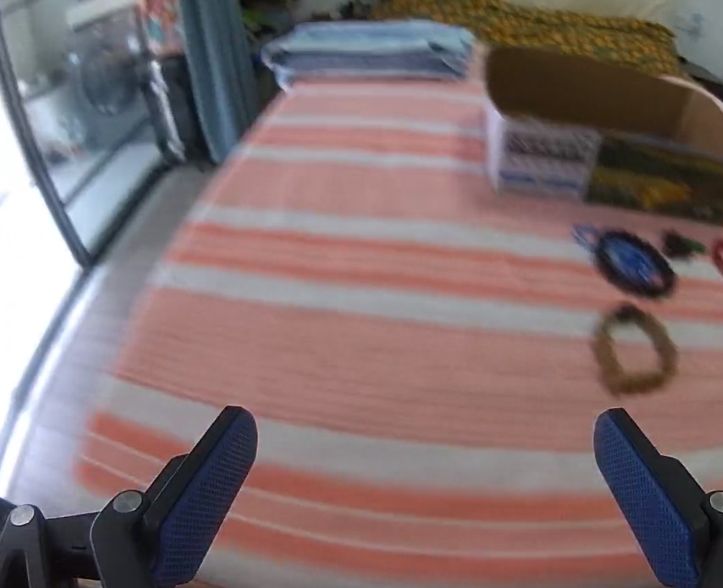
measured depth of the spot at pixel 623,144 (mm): 304
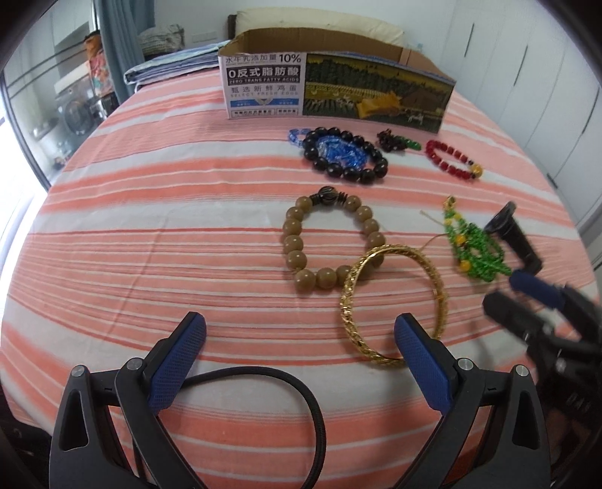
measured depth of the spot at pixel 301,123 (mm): 227
